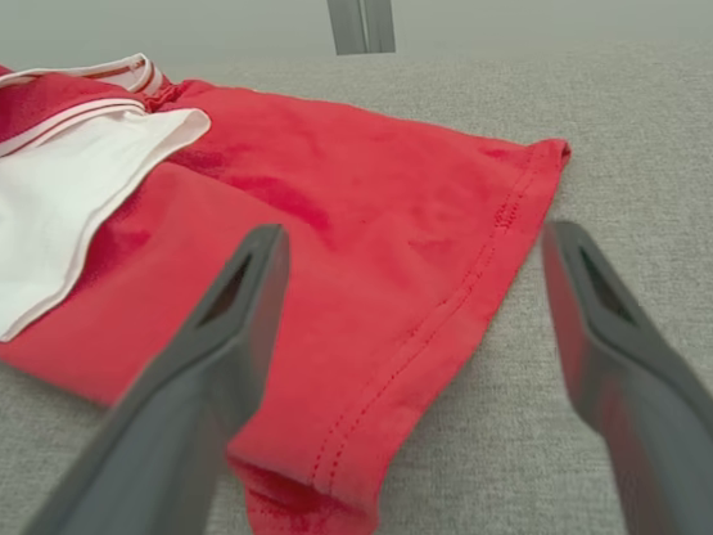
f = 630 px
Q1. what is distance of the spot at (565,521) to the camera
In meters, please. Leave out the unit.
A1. 0.185

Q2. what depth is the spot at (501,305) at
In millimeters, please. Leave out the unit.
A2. 240

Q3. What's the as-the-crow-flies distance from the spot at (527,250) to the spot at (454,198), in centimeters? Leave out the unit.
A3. 4.5

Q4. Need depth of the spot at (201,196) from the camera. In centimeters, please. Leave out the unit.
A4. 24.7

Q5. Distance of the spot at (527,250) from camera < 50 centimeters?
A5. yes

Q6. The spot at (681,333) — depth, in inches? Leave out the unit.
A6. 8.7

